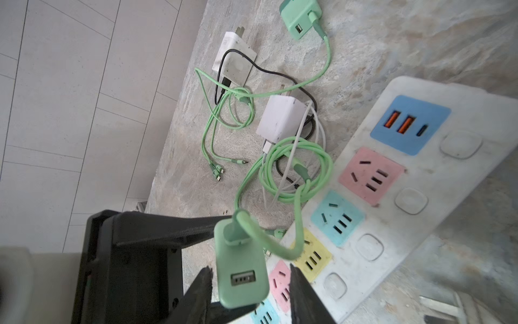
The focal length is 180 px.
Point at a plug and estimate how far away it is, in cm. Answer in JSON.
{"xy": [243, 286], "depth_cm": 8.9}
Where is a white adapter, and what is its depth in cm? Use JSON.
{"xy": [285, 110], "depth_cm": 20.4}
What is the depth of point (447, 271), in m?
0.129
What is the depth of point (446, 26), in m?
0.149
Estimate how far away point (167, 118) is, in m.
0.588
